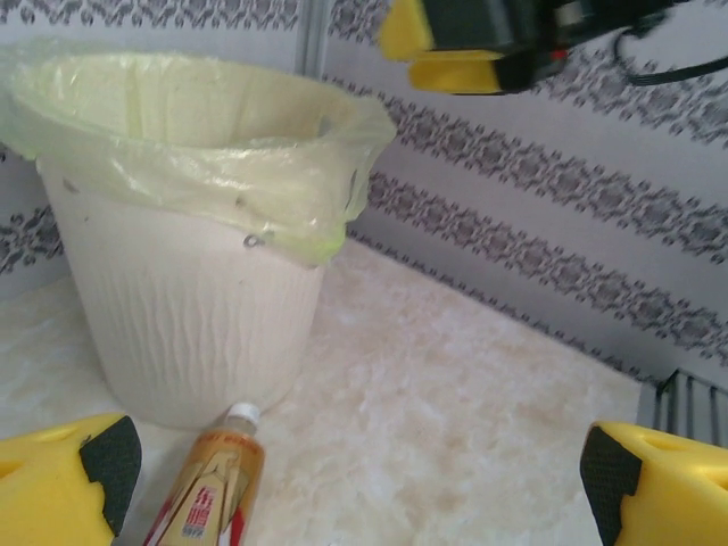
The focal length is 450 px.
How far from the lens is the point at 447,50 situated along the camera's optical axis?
21.2 centimetres

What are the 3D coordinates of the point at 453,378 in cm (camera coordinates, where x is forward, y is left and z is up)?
(56.4, -12.2, -12.8)

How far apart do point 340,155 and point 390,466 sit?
309 mm

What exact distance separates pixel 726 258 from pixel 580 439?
304 mm

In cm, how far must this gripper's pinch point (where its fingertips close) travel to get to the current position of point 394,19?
20.9

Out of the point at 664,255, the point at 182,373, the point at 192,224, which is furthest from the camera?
the point at 664,255

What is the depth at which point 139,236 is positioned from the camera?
0.295m

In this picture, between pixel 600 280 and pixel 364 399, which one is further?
pixel 600 280

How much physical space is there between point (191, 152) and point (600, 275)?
0.614m

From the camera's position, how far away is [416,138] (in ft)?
2.435

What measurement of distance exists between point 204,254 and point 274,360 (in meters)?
0.154

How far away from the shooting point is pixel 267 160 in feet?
0.923

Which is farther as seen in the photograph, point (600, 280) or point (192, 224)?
point (600, 280)

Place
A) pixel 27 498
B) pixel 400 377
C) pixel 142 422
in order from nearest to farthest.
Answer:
1. pixel 27 498
2. pixel 142 422
3. pixel 400 377

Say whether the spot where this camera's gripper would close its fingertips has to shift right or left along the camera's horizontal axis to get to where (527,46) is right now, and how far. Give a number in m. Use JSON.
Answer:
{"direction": "right", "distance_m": 0.080}

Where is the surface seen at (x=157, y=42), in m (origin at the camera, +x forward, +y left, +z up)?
(0.564, 0.253, 0.298)

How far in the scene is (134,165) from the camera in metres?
0.262

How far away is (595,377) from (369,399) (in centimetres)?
32.8

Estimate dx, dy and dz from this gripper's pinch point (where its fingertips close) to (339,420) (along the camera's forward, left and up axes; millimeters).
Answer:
(388, 19, -120)

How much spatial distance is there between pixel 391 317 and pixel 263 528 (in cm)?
33.4

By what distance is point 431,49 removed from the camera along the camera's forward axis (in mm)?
212

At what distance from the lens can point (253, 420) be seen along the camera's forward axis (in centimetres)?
41.5

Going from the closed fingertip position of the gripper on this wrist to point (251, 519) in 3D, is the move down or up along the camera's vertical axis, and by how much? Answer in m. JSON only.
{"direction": "down", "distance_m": 0.174}

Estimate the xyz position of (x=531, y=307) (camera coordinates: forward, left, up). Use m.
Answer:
(0.744, -0.292, -0.051)

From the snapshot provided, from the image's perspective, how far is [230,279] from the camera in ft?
1.081

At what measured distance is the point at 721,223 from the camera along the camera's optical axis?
0.554 m

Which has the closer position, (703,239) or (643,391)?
(703,239)
